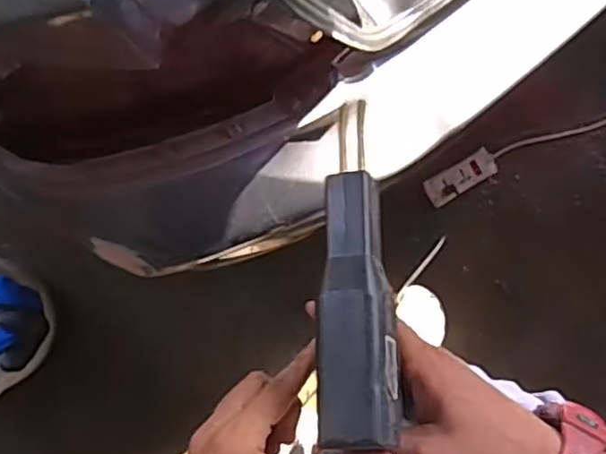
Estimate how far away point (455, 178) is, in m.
1.464
